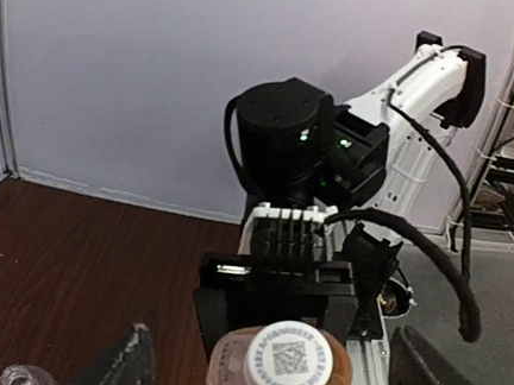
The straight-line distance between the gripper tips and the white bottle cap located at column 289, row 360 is 1.4 inches.
